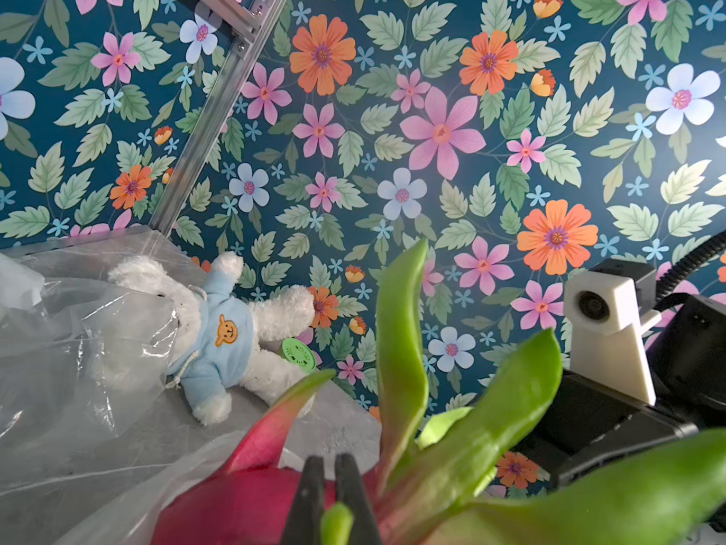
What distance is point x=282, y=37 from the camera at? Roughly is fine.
I'd estimate 620mm.
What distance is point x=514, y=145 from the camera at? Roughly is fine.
I'd estimate 615mm.
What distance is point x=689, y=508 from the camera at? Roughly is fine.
I'd estimate 96mm.
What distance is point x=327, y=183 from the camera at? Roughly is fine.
I'd estimate 667mm.
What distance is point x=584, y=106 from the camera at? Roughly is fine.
I'd estimate 589mm.
